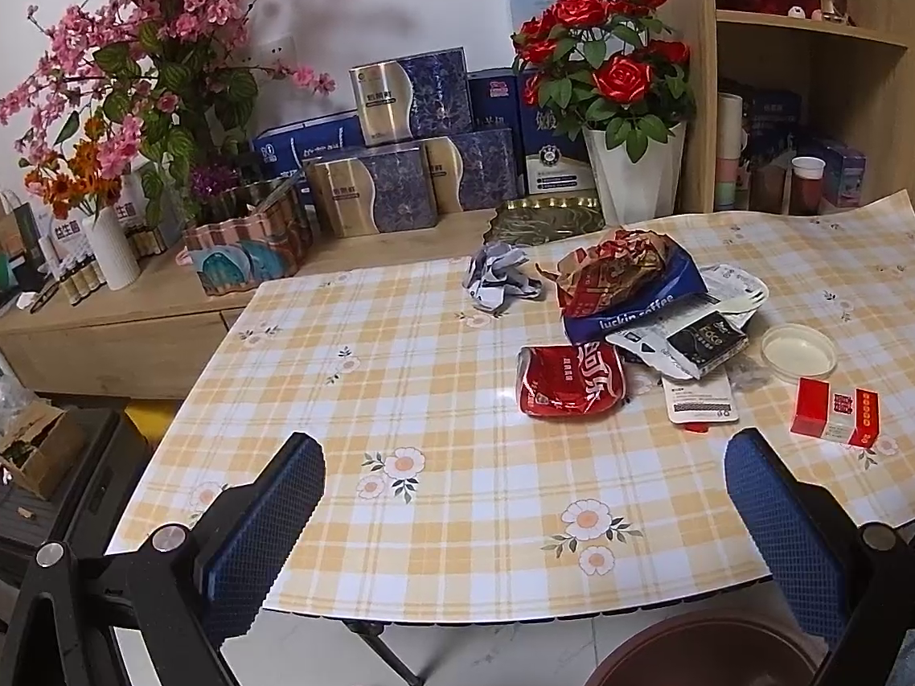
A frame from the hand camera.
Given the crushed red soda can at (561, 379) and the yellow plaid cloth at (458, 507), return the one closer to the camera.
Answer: That would be the yellow plaid cloth.
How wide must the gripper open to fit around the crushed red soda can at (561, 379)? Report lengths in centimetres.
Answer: It's about 9.7 centimetres across.
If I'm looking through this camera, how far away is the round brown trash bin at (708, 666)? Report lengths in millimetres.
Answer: 435 millimetres, roughly.
